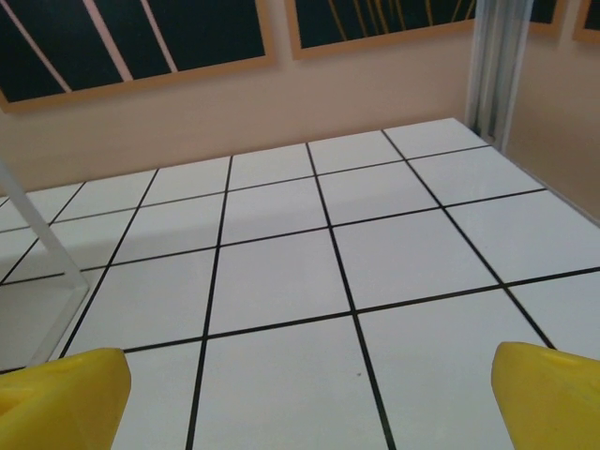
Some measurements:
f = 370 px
* **line length the surface at x=143, y=352 to the surface at x=534, y=245:** 29 cm
* **the surface at x=143, y=352 observed depth:** 24 cm
* **measured distance the surface at x=257, y=107 to the surface at x=223, y=127:** 5 cm
* **farther target (the surface at x=189, y=305, the surface at x=223, y=127):** the surface at x=223, y=127
* **depth order the surface at x=439, y=216 vs the surface at x=58, y=190 - farther:** the surface at x=58, y=190
* **shallower of the surface at x=534, y=245 and the surface at x=257, y=107:** the surface at x=534, y=245
* **Euclidean the surface at x=439, y=216–the surface at x=58, y=190:** 47 cm
